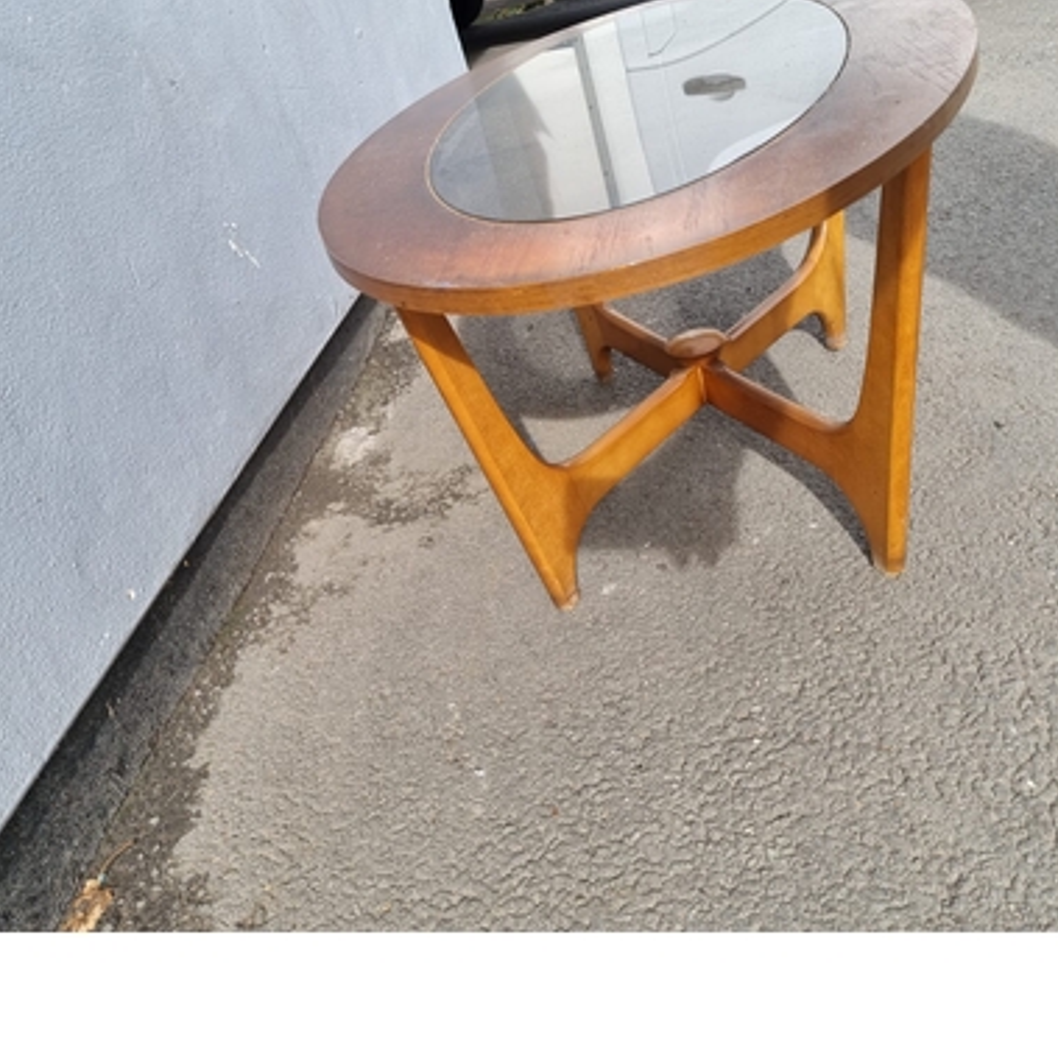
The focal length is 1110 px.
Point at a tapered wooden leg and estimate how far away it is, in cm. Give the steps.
Location: (883, 383)
Edge pixels: (872, 556), (917, 160)
Size in pixels = √((917 - 872)² + (556 - 160)²) = 399 px
Actual size ≈ 45.0 cm
Distance from the camera = focal length × actual size / size in pixels = 1110 × 45.0 / 399 = 125.2 cm
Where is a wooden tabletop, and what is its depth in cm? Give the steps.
Location: (668, 224)
Edge pixels: (339, 269), (975, 62)
Size in pixels = √((975 - 339)² + (269 - 62)²) = 669 px
Actual size ≈ 61.1 cm
Distance from the camera = focal length × actual size / size in pixels = 1110 × 61.1 / 669 = 101.4 cm
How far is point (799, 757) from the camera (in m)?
1.157
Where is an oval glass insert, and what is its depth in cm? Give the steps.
Location: (640, 107)
Edge pixels: (434, 185), (841, 29)
Size in pixels = √((841 - 434)² + (185 - 29)²) = 436 px
Actual size ≈ 48.6 cm
Distance from the camera = focal length × actual size / size in pixels = 1110 × 48.6 / 436 = 123.7 cm
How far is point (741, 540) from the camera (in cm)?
141.3
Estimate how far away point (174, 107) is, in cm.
151.4
